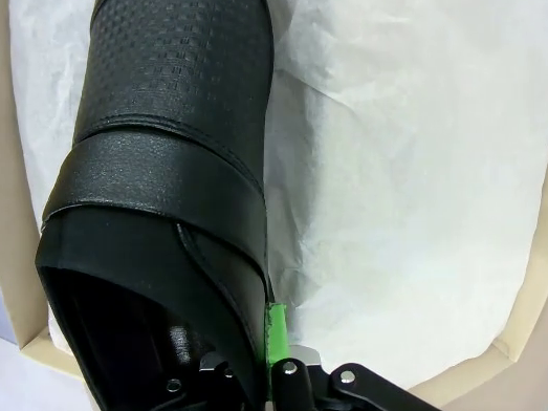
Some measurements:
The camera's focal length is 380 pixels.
How far from the camera would you say the shoe at pixel (183, 106) is? (in m) Round it.
0.10 metres

Between the surface at (161, 72) and the surface at (5, 228), which is further from where the shot was taken?
the surface at (5, 228)

What's the z-distance of the surface at (105, 108) from the camera? (in m) Round it.
0.10 metres

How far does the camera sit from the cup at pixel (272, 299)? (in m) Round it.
I don't see any cup in this image.

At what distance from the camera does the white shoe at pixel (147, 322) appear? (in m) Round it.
I can't find the white shoe in this picture.

